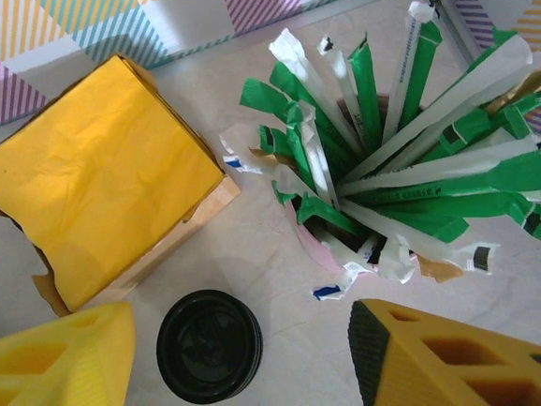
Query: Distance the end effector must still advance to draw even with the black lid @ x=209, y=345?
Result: 6.4 inches
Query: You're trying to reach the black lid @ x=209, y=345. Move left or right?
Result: left
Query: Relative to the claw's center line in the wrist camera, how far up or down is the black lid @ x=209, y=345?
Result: 8.0 inches down
